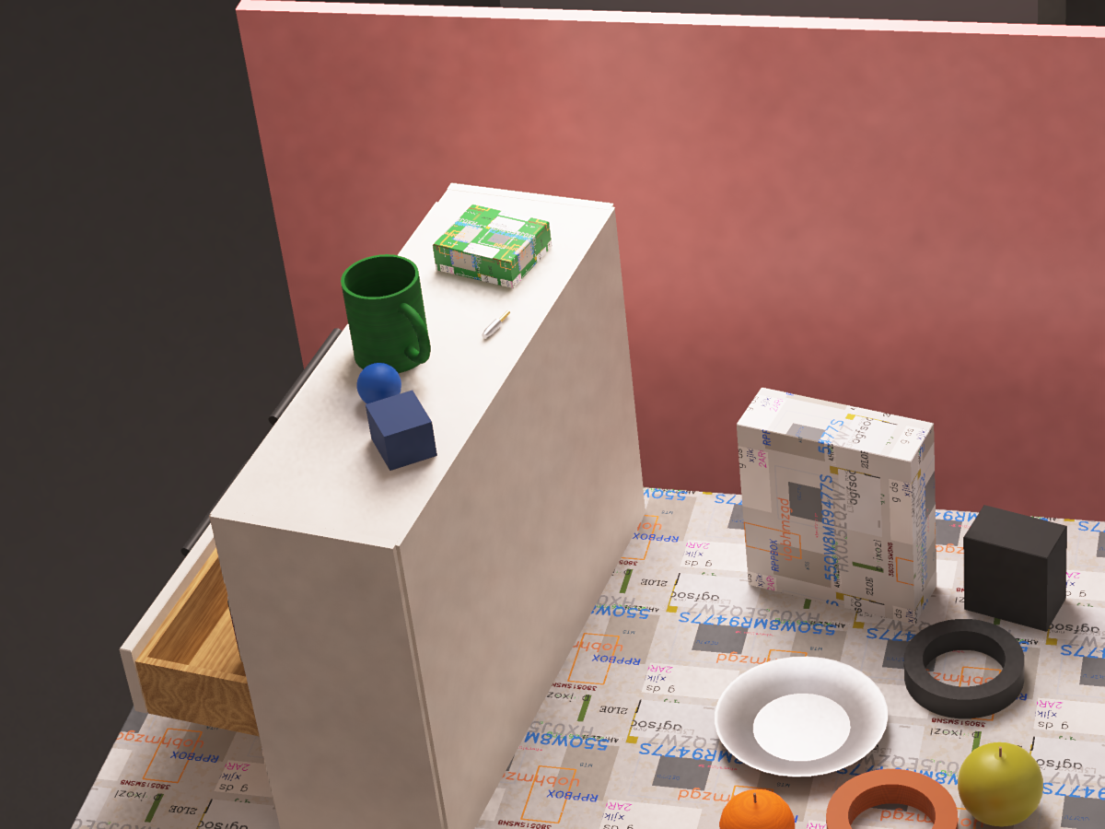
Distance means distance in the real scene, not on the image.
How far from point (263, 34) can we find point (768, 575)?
0.758m

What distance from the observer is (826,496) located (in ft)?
8.464

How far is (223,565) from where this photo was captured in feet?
7.545

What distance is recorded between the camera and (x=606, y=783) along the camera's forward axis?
250.0cm

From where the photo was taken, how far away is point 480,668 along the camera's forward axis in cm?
242.6

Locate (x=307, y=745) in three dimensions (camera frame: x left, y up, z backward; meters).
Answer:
(0.214, -0.289, -2.403)

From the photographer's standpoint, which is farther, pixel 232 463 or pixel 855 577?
pixel 232 463

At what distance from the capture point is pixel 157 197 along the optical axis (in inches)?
190.65

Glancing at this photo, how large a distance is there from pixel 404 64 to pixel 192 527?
1441 millimetres

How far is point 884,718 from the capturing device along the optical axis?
2.504m

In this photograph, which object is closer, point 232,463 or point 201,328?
point 232,463

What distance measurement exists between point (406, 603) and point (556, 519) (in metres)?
0.331

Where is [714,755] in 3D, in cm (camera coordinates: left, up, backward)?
(-14.7, -31.1, -251.4)

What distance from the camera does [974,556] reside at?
8.498 ft

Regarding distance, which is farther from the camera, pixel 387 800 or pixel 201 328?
pixel 201 328

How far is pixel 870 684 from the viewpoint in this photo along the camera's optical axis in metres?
2.541

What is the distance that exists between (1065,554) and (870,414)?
0.231 metres
